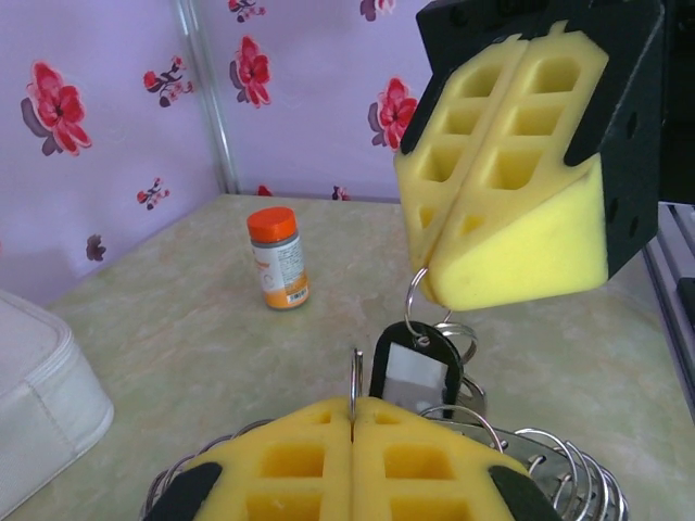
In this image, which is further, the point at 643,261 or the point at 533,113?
the point at 643,261

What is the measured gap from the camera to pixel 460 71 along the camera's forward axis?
11.2cm

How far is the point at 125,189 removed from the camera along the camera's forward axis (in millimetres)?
681

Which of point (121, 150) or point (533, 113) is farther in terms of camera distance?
point (121, 150)

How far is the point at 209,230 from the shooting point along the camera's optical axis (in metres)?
0.710

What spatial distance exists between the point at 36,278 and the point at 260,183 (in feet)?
1.428

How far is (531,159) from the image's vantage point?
0.090m

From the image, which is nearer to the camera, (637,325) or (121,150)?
(637,325)

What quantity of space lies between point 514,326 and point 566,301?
0.074 meters

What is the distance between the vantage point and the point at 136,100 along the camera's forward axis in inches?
26.83

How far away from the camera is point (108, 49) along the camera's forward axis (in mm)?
629

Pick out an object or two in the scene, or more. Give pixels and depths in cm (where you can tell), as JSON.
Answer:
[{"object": "thin upright wire", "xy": [354, 375]}, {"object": "black key", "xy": [416, 375]}, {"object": "table", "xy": [196, 358], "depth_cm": 43.6}]

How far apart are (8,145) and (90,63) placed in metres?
0.172

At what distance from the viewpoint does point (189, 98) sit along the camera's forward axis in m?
0.782

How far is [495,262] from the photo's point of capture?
90mm

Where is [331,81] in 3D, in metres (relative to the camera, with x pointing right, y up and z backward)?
(-0.027, 0.302, -0.721)

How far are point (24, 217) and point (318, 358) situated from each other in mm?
440

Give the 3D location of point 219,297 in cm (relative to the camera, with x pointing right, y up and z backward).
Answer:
(-15.8, -4.7, -52.9)
